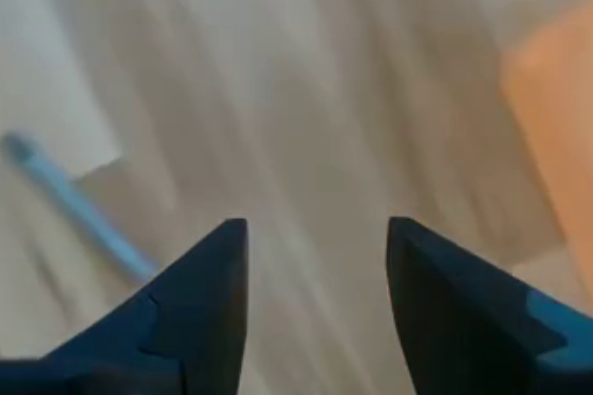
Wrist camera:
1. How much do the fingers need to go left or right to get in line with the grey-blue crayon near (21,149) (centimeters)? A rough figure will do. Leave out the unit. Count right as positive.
-12
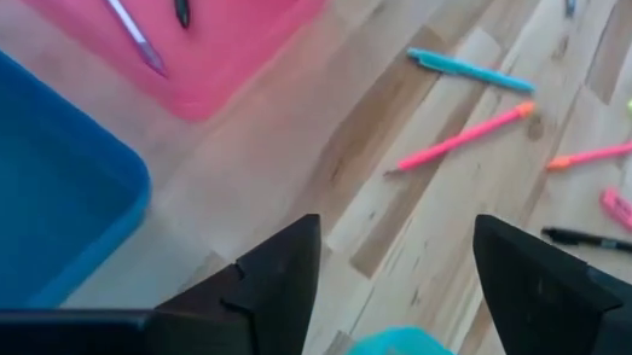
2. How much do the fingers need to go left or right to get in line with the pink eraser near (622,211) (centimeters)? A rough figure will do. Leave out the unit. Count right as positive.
+25
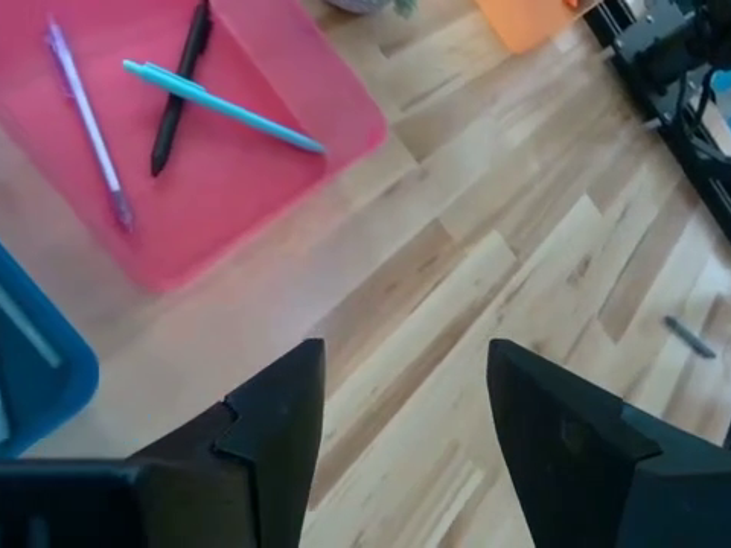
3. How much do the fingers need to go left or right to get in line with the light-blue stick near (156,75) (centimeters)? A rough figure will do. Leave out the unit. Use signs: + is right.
-15
